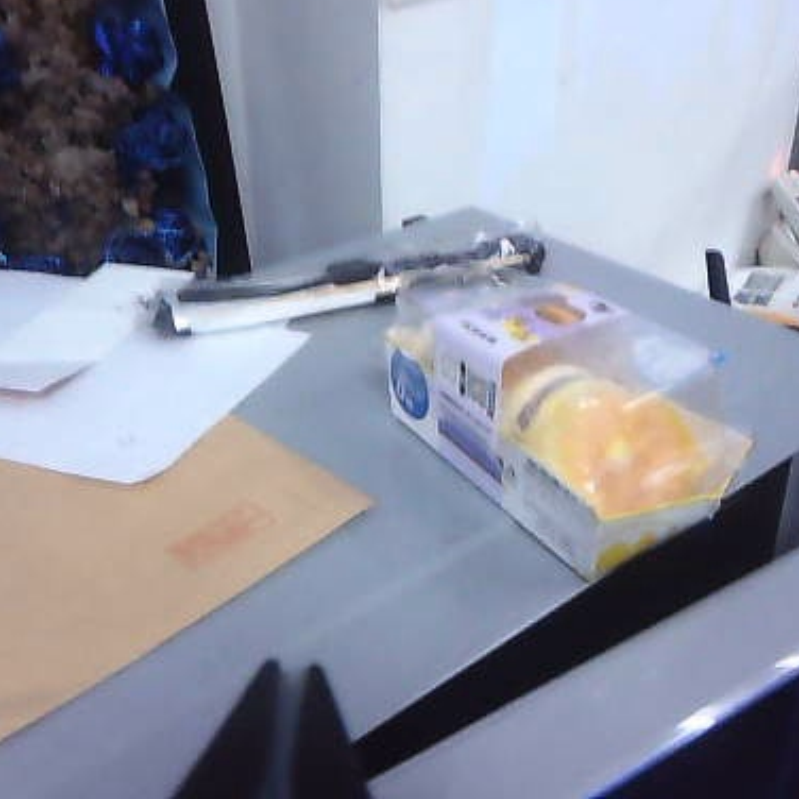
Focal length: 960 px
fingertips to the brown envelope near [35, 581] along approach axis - 6.5in
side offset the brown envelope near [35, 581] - Left by 4.2in
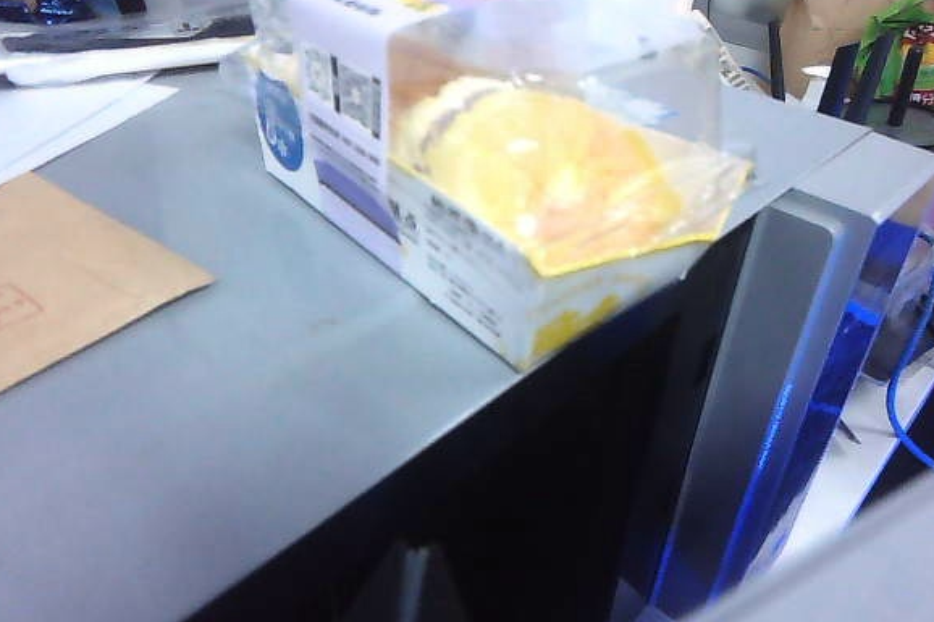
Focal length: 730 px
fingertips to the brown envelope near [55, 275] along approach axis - 3.5in
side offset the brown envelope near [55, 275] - Left by 3.8in
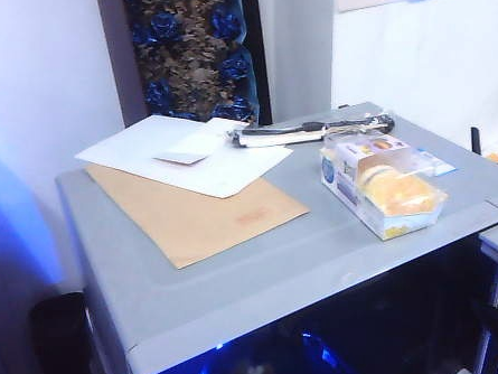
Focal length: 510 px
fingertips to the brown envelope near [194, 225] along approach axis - 12.8in
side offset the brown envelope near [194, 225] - Left by 3.8in
